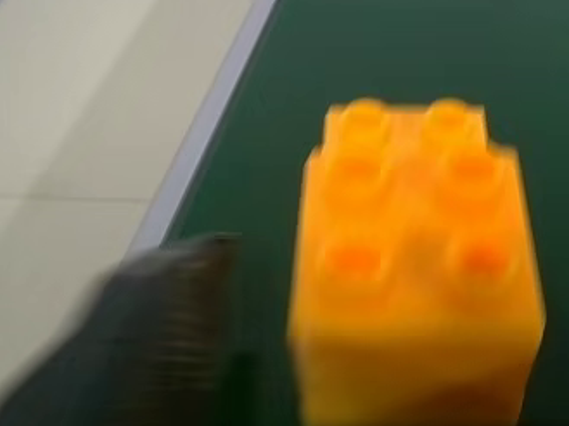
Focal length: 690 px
How far does the spot at pixel (402, 125) lie from the point of view of this shot?
Maybe 110 mm.

Is the spot at pixel (537, 51) or the spot at pixel (424, 220) the nearer one?
The spot at pixel (424, 220) is the nearer one.

How far from the camera would you say the yellow-orange studded block seen at (417, 293) is?
Approximately 82 mm.

How far is the yellow-orange studded block seen at (417, 293) to the spot at pixel (402, 125)?
They're about 37 mm apart.

